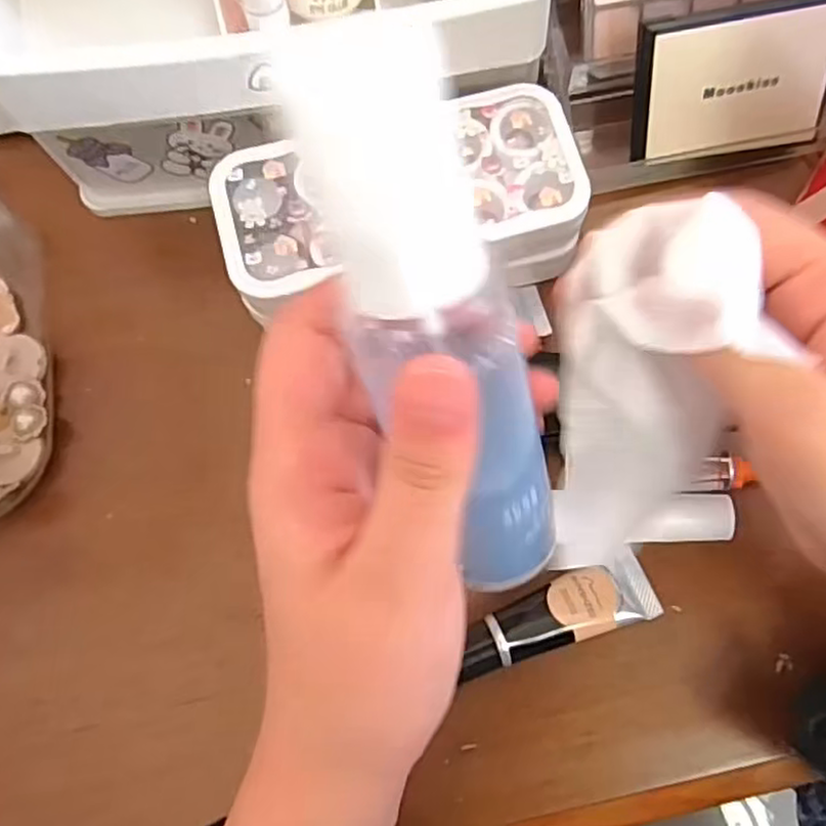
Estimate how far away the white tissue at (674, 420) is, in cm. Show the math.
Endpoints: (629, 210), (629, 544)
Physical size ≈ 9.4 cm
Size in the image = 544 - 210 = 334 px
Focal length ≈ 700 px
Depth = focal length · physical size / size in the image = 700 · 9.4 / 334 = 19.7 cm
